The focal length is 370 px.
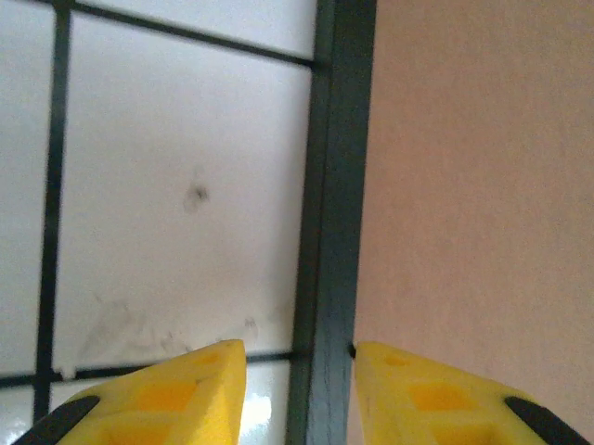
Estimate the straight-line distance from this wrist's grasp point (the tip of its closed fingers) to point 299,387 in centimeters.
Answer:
3.4

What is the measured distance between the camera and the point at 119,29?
102 millimetres

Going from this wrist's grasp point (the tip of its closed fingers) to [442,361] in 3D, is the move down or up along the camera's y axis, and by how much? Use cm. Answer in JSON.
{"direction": "down", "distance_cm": 2.0}

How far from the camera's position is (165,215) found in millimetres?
108

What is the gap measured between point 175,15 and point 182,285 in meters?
0.080

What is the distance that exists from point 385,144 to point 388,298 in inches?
2.19

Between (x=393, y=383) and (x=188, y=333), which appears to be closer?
(x=393, y=383)

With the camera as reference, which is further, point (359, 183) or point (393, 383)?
point (359, 183)

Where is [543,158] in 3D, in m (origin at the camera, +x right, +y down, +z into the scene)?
(0.114, -0.030, 0.166)

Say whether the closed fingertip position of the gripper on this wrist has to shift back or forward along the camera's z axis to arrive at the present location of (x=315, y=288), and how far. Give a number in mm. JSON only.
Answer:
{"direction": "forward", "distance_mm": 24}

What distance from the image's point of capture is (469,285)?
0.492ft

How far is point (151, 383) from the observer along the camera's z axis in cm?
7.0

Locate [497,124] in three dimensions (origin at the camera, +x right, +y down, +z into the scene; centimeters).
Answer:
(8.5, -4.2, 15.3)

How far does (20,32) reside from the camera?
0.306 feet

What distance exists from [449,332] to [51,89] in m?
0.158

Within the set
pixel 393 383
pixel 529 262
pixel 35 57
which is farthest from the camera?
pixel 529 262

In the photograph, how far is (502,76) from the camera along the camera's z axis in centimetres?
15.7

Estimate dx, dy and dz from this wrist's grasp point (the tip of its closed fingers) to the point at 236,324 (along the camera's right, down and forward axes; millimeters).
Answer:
(-20, -2, 24)

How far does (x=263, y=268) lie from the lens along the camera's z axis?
0.396 ft

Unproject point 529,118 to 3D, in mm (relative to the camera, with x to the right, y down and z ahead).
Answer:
(104, -47, 162)

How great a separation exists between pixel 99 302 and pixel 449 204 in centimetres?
12.6

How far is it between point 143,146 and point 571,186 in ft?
0.628

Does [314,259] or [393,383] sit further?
[314,259]

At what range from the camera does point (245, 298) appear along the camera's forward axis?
119mm

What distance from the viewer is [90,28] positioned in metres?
0.099

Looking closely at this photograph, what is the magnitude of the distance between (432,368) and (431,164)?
0.086 m

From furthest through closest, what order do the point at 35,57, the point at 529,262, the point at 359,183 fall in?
the point at 529,262
the point at 359,183
the point at 35,57
